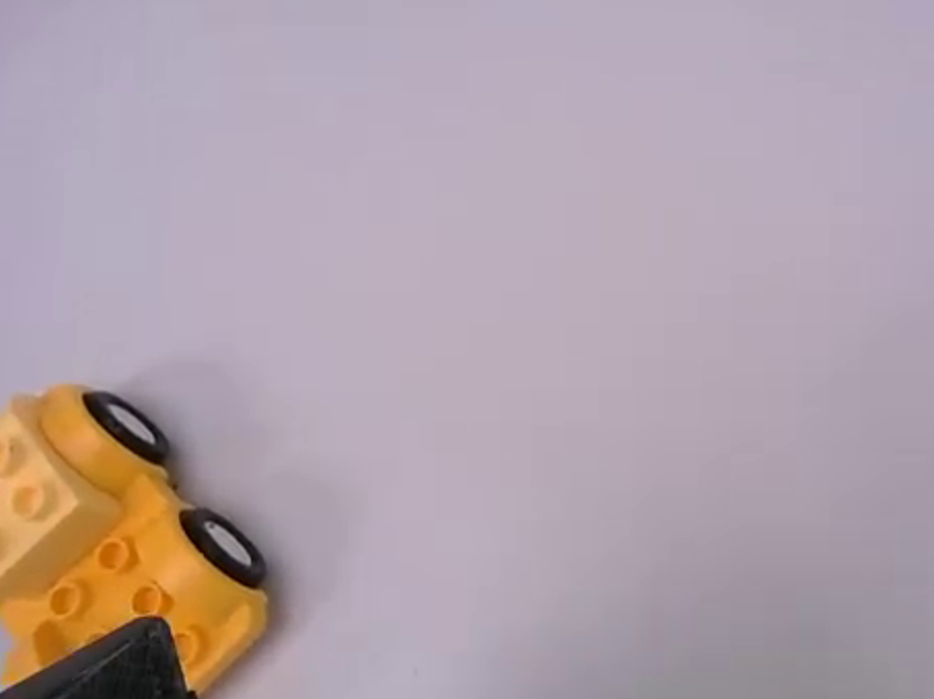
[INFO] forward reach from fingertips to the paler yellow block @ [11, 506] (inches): 3
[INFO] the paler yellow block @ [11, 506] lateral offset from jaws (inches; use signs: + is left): +5
